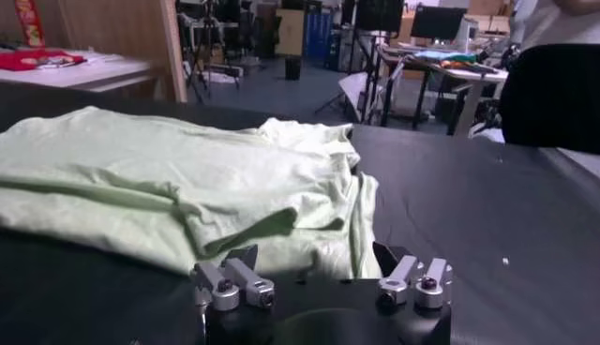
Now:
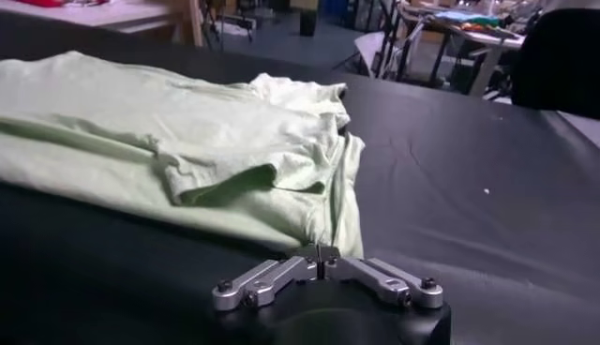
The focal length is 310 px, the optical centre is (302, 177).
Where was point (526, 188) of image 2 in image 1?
[549, 250]
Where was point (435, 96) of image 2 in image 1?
[427, 140]
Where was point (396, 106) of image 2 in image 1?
[385, 155]
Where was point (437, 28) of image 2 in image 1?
[417, 66]
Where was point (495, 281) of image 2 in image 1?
out of view
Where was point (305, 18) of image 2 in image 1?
[290, 63]
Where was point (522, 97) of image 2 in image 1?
[513, 131]
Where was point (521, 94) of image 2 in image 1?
[511, 128]
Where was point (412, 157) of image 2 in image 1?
[411, 217]
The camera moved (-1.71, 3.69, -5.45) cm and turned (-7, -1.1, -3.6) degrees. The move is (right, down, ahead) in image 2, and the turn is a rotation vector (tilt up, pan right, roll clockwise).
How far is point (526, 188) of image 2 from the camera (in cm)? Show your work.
Same point in image 1: (549, 250)
Lens distortion: small
With the camera's turn undone = (549, 250) rotated by (7, 1.1, 3.6) degrees = (549, 227)
Shift in y = 227 - 188 = 39 px
Pixels from centre = 227 - 177 = 50 px
Depth = (focal length · move down - pixels from centre · move ahead) / shift = (310 · 3.69 - 50 · (-5.45)) / 39 = (1143.9 - (-272.5)) / 39 = 1416.4 / 39 = 36.3 cm
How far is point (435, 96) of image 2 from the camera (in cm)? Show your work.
Same point in image 1: (427, 140)
Lens distortion: small
With the camera's turn undone = (427, 140) rotated by (7, 1.1, 3.6) degrees = (440, 109)
Shift in y = 109 - 96 = 13 px
Pixels from centre = 109 - 177 = -68 px
Depth = (focal length · move down - pixels from centre · move ahead) / shift = (310 · 3.69 - (-68) · (-5.45)) / 13 = (1143.9 - 370.6) / 13 = 773.3 / 13 = 59.5 cm
